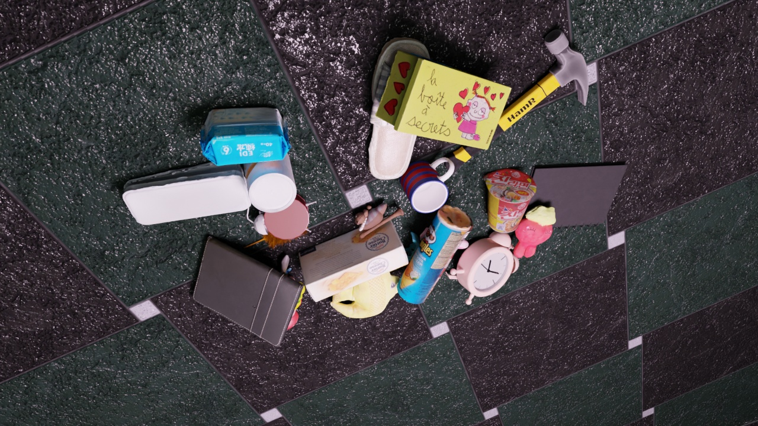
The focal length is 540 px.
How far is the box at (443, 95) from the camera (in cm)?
91.9
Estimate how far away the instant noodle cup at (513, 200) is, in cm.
114.0
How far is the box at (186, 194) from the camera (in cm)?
95.9
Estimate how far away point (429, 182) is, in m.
1.018
